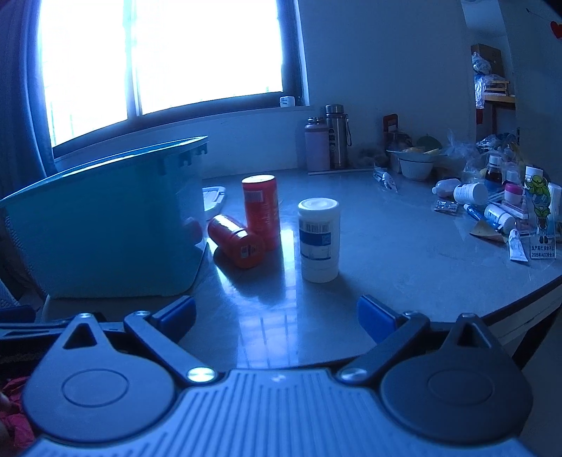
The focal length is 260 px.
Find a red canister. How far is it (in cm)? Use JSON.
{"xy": [260, 189], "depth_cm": 35.5}
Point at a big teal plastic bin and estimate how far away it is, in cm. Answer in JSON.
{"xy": [116, 226], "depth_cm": 24.4}
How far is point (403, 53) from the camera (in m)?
0.802
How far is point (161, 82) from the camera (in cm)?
96.0
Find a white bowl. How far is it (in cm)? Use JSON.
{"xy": [414, 170], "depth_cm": 69.6}
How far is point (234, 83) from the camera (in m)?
1.017
